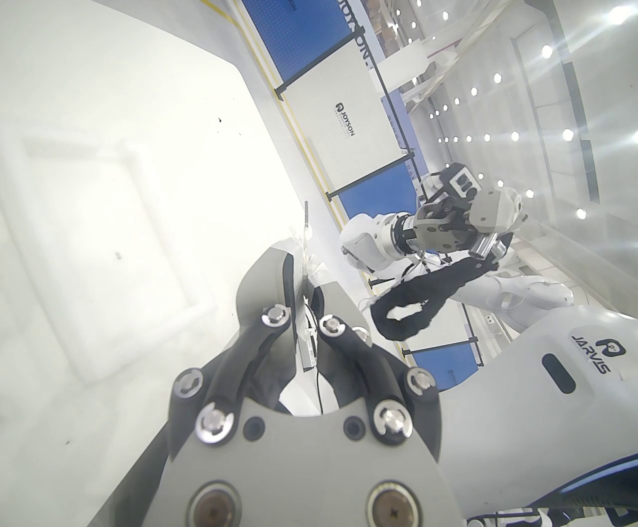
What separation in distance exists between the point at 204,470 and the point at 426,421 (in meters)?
0.06

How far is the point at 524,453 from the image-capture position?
1.054 feet

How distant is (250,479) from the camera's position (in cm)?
4.9

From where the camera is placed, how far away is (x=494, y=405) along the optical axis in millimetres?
384

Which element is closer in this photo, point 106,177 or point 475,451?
point 106,177

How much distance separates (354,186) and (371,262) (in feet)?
9.16

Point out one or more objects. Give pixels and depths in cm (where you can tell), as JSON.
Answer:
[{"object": "key", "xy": [306, 209]}, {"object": "silver cylinder", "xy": [486, 243], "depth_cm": 26.2}]

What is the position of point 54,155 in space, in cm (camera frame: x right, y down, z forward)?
(-27.3, -11.4, 23.2)

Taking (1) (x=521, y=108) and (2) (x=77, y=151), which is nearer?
(2) (x=77, y=151)

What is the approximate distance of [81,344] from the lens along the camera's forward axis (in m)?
0.22

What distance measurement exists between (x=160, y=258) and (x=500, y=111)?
6.65 metres

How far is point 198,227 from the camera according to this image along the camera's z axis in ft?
1.37

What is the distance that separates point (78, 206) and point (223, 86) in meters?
0.56

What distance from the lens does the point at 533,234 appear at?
495.9cm

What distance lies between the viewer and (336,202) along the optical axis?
3264mm

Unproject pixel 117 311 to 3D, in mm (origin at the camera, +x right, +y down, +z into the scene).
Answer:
(-215, 54, 257)

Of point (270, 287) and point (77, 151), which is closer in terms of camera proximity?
point (270, 287)

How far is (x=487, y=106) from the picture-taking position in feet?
15.79
